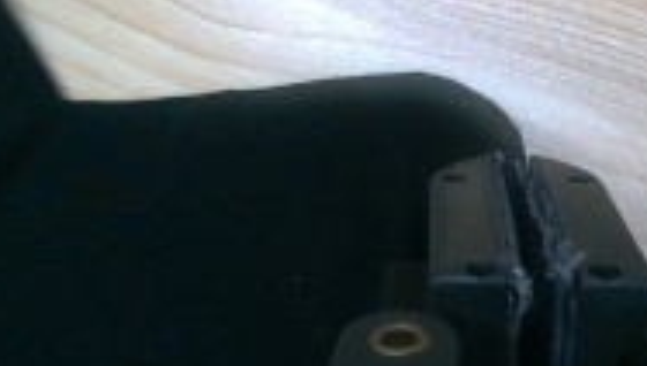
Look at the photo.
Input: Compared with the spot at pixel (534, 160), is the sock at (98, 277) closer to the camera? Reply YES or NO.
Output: NO
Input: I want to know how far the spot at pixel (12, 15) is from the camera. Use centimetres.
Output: 18.3 cm
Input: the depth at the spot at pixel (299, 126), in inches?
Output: 5.8 in
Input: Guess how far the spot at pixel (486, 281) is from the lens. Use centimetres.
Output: 7.8 cm
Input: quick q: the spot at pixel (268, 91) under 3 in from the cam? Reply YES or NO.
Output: NO
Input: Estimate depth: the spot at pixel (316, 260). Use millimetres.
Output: 132 mm
